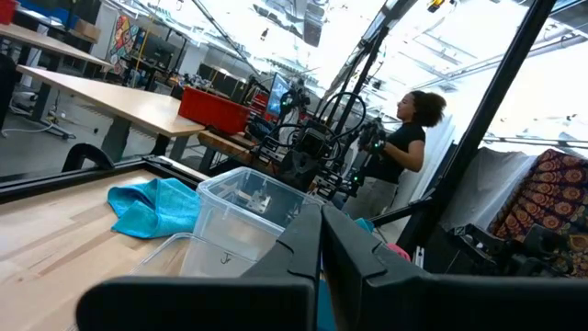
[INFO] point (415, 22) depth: 3.907 m.
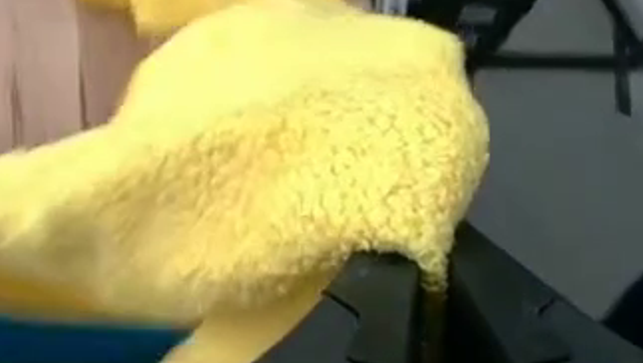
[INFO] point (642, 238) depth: 1.647 m.
